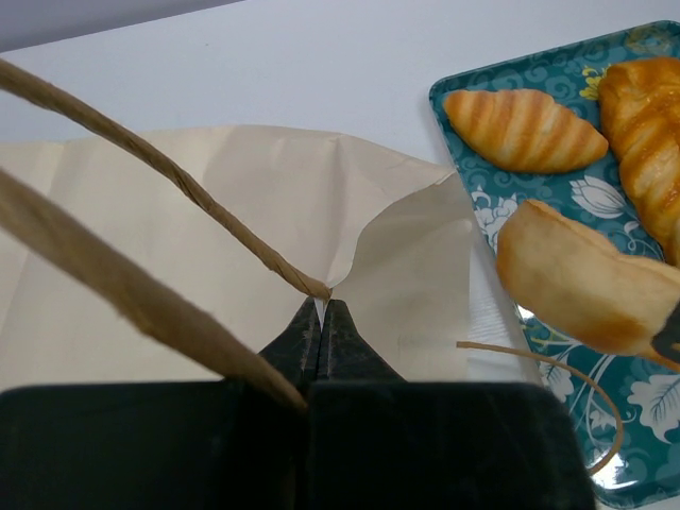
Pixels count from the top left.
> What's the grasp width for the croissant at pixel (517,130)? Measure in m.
0.067
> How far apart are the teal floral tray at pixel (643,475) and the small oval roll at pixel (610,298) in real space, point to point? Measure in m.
0.249
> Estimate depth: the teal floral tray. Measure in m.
0.299
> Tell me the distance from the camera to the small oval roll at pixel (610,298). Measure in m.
0.141
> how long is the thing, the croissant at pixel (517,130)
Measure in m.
0.116
